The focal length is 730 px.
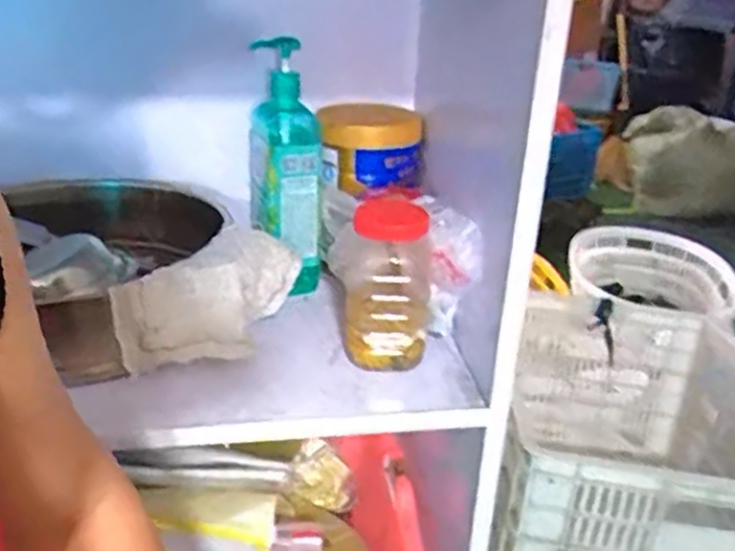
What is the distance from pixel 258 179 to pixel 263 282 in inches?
6.12

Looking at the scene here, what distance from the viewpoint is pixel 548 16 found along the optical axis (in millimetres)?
559

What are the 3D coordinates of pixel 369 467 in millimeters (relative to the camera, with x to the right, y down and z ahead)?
(3, 275, 1048)

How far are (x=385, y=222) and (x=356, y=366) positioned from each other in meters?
0.151

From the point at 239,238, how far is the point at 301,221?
11.0 centimetres

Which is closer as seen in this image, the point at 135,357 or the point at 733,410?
the point at 135,357

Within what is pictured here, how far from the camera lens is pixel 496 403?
2.222ft

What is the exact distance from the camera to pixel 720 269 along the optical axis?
2.551 m

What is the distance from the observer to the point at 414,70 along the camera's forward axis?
3.162 ft

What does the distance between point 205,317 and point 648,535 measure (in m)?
0.560

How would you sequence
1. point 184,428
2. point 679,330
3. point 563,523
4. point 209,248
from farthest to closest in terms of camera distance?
point 679,330 > point 563,523 > point 209,248 > point 184,428

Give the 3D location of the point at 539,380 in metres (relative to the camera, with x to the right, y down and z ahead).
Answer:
(0.363, 0.221, 1.542)

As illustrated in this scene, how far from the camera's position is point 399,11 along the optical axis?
0.914 meters

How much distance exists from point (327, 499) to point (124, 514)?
687mm

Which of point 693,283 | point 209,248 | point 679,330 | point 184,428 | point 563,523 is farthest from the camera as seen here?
point 693,283

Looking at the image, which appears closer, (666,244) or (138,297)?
(138,297)

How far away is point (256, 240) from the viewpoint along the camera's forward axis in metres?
0.756

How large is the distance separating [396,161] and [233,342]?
308 millimetres

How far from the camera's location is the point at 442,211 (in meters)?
0.740

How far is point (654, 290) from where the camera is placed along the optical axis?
2578 millimetres

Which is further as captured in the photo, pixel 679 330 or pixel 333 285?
pixel 679 330

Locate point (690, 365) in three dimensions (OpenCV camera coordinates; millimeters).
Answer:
(588, 165, 1328)

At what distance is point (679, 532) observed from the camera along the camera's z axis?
2.731ft
